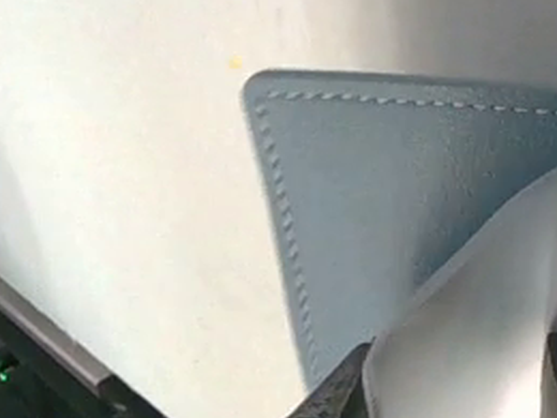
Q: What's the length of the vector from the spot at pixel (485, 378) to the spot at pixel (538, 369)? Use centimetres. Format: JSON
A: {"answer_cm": 0.9}
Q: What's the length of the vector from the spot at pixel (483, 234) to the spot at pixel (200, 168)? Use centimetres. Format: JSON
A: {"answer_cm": 12.4}
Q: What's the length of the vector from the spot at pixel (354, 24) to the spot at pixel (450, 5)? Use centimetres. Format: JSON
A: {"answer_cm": 2.6}
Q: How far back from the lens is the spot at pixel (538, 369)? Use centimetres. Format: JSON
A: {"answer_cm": 14.0}
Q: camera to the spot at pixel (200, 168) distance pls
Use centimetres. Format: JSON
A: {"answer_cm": 24.5}
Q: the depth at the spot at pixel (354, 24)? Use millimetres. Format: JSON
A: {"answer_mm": 170}
